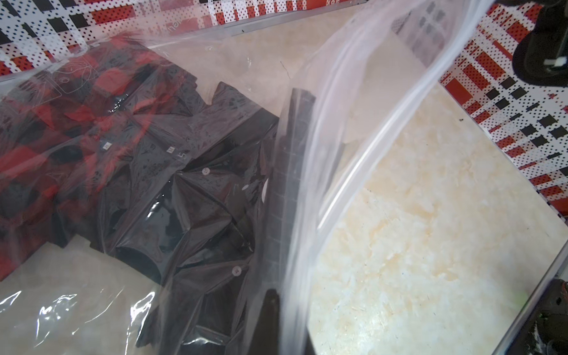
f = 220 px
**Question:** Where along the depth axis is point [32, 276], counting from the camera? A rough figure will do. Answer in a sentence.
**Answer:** By my estimate, point [32, 276] is 25 centimeters from the camera.

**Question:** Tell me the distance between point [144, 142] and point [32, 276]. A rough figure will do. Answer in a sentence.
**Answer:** From point [144, 142] to point [32, 276] it is 20 centimeters.

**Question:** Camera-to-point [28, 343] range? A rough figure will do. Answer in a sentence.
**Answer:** Point [28, 343] sits 23 centimeters from the camera.

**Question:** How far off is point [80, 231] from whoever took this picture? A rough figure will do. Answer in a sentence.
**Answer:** The range from the camera to point [80, 231] is 27 centimeters.

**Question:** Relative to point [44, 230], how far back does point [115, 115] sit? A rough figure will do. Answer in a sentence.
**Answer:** The difference in camera distance, point [115, 115] minus point [44, 230], is 5 centimeters.

